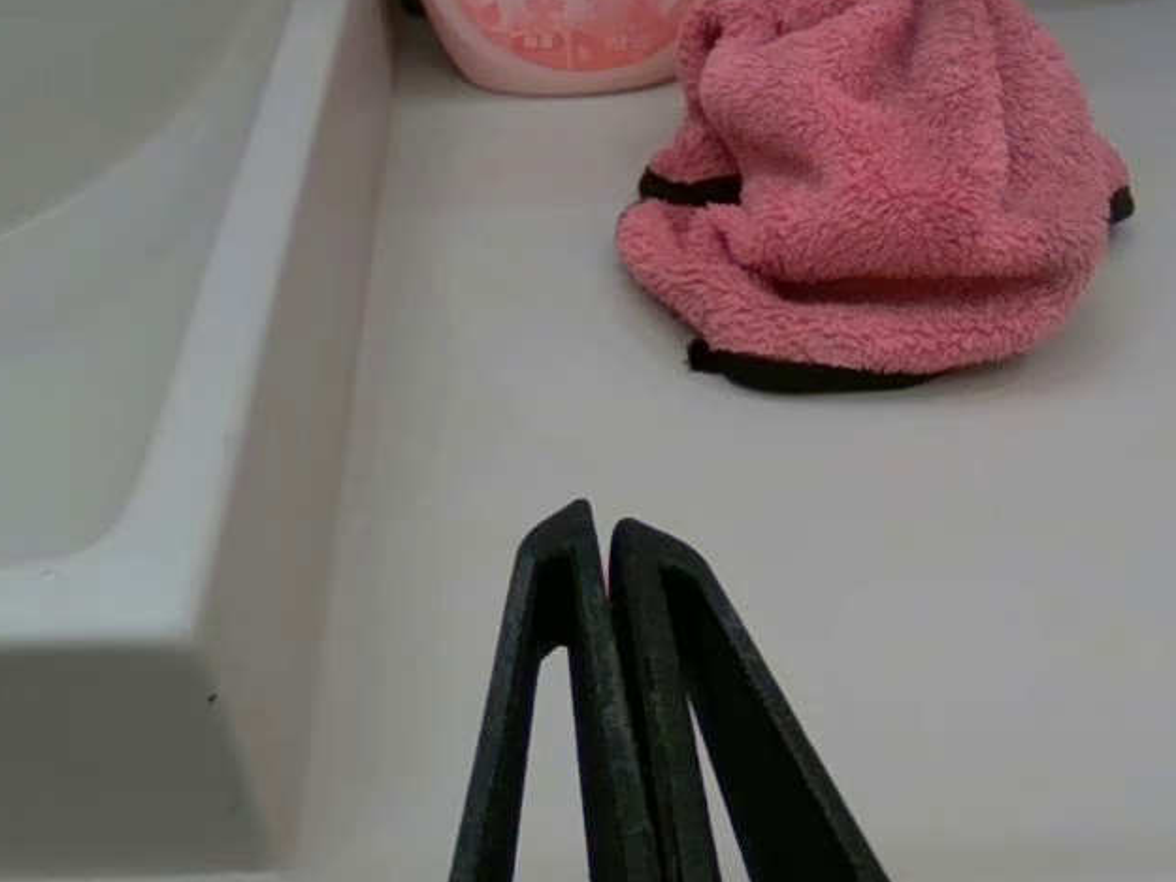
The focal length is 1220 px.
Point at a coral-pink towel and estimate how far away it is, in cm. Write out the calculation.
Location: (869, 164)
Endpoints: (658, 306), (1064, 54)
Apparent span = √((1064 - 658)² + (306 - 54)²) = 478 px
True span ≈ 12.1 cm
Depth = focal length × true span / apparent span = 1220 × 12.1 / 478 = 30.9 cm
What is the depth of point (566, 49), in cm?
39.9
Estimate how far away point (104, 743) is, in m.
0.190
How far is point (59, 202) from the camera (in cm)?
40.2
